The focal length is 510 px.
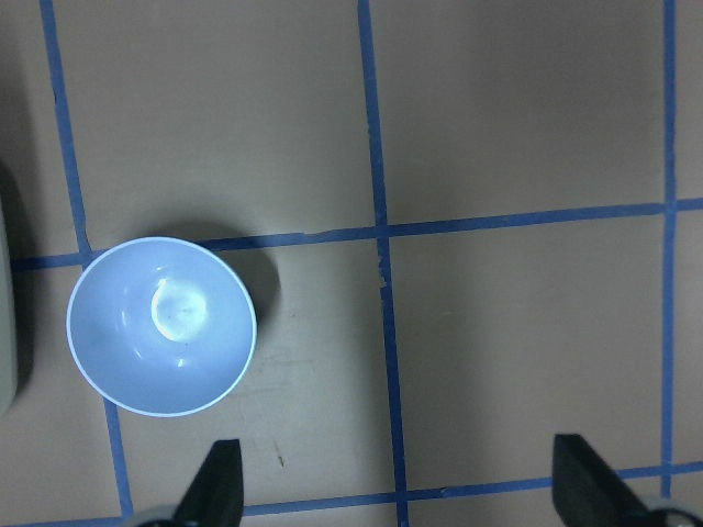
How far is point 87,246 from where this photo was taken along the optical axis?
0.417 metres

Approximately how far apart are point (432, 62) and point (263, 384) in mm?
301

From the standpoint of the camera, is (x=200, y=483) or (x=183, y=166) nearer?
(x=200, y=483)

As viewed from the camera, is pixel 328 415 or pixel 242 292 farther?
pixel 328 415

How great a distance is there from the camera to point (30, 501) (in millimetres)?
447

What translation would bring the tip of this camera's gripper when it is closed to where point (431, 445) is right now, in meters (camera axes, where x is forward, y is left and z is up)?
(0.291, -0.055, -0.102)

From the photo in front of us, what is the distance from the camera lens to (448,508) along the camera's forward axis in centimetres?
46.1

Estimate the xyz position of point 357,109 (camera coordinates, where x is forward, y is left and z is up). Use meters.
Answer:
(0.405, -0.002, 0.124)

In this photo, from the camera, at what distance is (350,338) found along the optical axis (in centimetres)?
43.4

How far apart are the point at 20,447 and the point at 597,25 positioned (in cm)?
59.5

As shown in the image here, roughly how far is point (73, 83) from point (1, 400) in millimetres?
261

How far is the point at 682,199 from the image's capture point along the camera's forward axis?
42.3cm

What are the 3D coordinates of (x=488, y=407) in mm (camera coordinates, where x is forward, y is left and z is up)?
(447, -117, -125)

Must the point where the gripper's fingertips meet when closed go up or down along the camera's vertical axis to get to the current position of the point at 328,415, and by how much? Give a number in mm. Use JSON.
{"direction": "down", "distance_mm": 73}

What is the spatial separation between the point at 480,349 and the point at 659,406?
0.172 metres

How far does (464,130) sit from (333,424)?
0.894 feet

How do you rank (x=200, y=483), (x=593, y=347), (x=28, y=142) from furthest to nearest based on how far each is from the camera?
(x=593, y=347) → (x=28, y=142) → (x=200, y=483)

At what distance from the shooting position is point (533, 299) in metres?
0.433

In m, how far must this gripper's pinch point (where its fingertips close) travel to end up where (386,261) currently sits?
0.272

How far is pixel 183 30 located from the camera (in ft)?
1.287

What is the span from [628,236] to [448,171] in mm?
162

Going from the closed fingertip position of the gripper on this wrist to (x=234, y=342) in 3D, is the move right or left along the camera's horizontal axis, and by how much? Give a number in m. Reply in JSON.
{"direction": "left", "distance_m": 0.111}

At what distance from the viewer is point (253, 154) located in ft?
1.339

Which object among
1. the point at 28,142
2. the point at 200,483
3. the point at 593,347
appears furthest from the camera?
the point at 593,347

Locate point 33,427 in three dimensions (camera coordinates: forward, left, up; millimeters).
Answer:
(438, 277, -140)

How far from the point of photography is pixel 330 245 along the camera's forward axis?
422 millimetres
